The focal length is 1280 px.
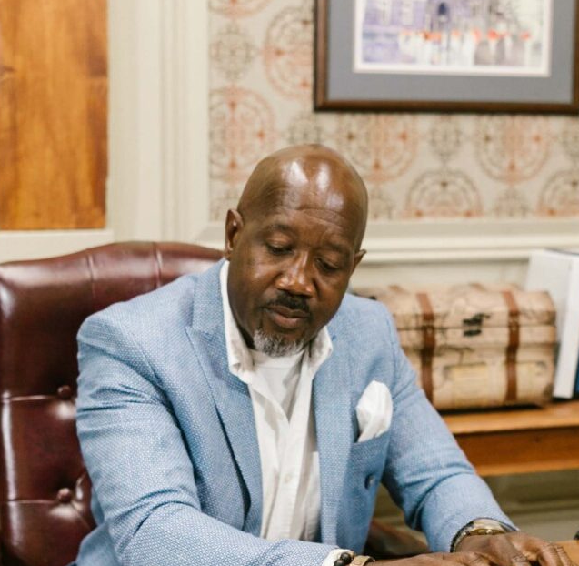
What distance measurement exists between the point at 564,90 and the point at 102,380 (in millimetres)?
1967

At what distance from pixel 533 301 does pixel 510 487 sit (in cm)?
61

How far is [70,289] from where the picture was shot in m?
2.21

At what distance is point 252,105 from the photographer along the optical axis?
10.4ft

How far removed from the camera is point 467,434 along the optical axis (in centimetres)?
282

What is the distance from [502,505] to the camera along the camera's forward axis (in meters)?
3.39

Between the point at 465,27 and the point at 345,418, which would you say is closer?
the point at 345,418

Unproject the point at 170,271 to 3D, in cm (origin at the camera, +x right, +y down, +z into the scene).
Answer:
(-21, -2, 228)

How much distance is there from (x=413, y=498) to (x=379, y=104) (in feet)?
4.98

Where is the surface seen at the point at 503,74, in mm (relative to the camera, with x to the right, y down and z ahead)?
(558, -545, 3336)

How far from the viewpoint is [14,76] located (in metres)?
2.91

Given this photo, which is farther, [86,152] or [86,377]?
[86,152]

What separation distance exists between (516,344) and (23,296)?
127 cm

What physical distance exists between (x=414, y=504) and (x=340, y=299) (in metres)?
0.35

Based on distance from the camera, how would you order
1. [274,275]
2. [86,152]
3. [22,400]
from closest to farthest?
[274,275] → [22,400] → [86,152]

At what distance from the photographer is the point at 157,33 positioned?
3093 mm

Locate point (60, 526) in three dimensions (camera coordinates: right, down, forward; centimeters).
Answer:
(-38, 40, 214)

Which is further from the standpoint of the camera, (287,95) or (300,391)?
(287,95)

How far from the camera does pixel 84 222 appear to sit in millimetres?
2982

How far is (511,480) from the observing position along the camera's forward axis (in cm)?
337

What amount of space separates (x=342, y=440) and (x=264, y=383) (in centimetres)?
14

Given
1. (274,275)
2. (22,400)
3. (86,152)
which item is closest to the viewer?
(274,275)

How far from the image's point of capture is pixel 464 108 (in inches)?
131
